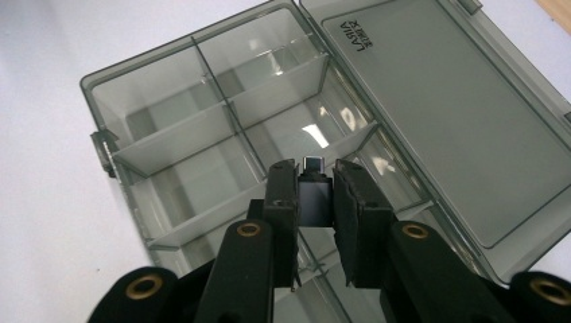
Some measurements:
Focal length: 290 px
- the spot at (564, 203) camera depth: 18 cm
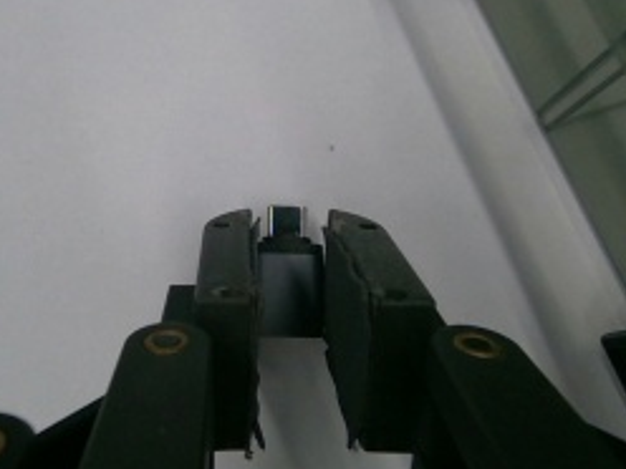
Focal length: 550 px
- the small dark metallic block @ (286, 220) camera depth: 11 cm
